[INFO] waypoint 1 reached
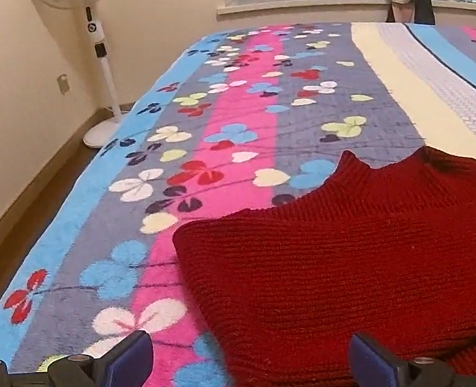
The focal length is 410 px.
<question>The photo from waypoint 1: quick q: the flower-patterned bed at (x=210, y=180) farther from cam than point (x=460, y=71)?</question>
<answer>no</answer>
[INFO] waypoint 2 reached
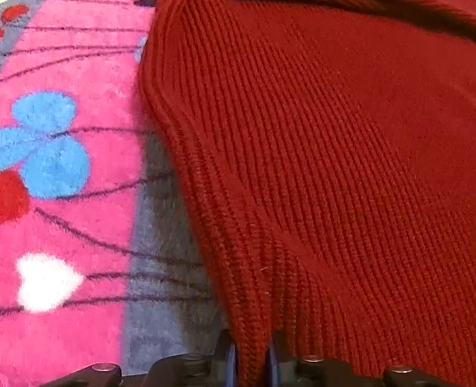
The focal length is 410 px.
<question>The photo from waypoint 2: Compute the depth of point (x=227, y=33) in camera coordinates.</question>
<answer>28.0 cm</answer>
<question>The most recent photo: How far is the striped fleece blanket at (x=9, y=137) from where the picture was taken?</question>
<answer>20.5 cm</answer>
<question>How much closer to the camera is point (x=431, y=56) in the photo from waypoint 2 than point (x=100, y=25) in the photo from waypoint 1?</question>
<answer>139.5 cm</answer>
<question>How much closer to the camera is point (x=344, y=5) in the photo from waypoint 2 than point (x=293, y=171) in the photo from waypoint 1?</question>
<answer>12.9 cm</answer>
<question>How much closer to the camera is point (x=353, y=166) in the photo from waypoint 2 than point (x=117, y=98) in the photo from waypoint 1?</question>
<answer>177.3 cm</answer>
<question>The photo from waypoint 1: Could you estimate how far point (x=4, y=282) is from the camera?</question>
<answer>113.7 cm</answer>
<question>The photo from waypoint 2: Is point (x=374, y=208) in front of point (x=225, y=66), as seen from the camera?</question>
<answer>yes</answer>
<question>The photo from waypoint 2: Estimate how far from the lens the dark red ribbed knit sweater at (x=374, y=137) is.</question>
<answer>25.2 cm</answer>
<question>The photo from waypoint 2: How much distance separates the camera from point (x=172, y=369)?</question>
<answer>9.1 cm</answer>
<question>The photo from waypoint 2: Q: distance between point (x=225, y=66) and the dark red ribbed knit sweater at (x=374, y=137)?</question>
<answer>10.7 cm</answer>
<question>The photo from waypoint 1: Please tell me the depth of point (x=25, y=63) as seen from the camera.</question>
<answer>153.9 cm</answer>
